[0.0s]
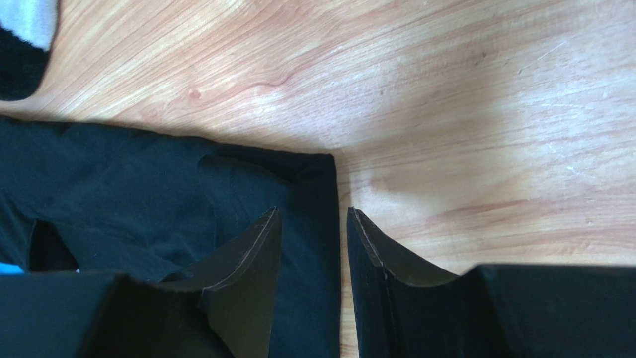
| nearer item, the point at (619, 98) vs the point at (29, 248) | the point at (619, 98) |
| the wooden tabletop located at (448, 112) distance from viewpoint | 13 cm |
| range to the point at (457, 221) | 15 cm |
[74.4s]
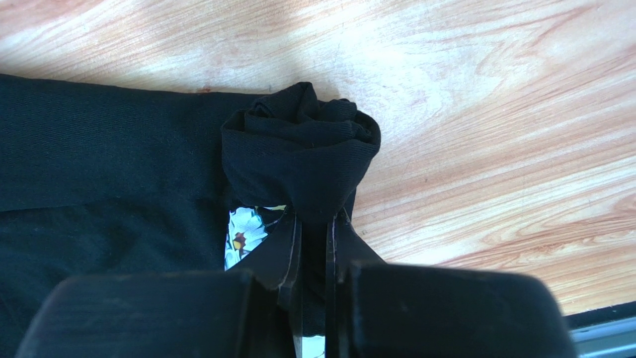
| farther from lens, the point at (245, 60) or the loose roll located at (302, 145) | the point at (245, 60) |
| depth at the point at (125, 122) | 15 cm |
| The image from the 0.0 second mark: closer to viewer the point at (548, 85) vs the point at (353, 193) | the point at (548, 85) |
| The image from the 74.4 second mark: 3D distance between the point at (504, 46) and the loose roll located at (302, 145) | 11 cm |
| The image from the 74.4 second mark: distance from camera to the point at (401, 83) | 16 cm |
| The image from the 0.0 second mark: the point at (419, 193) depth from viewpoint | 15 cm |
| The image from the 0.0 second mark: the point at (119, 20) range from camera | 19 cm |
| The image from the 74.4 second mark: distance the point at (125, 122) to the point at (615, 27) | 24 cm |
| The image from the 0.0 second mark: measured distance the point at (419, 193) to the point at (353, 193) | 3 cm |
